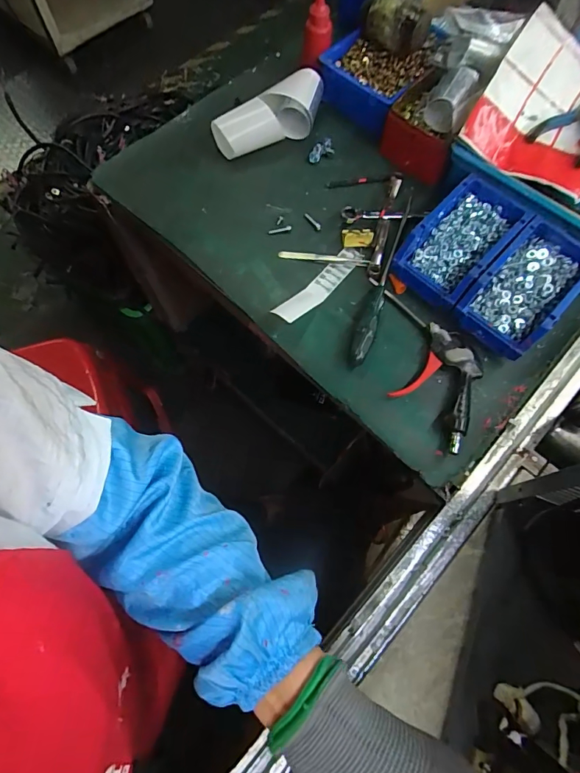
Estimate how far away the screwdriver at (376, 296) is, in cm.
58.5
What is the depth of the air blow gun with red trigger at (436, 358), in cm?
54.4
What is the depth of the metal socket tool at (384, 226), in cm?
62.4
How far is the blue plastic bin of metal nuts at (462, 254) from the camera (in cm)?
57.7
